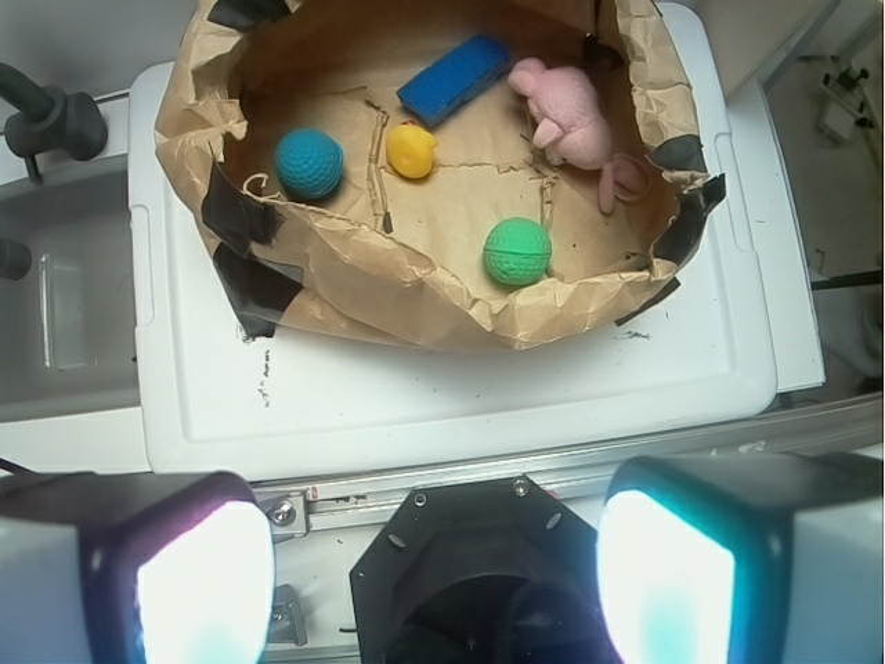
The 3D distance between the pink plush animal located at (573, 134) and the blue foam block located at (465, 72) comes to 0.082 m.
Looking through the camera, the small rounded yellow rubber duck located at (410, 144) is about 0.278 m away.
The small rounded yellow rubber duck located at (410, 144) is approximately 0.029 m in width.
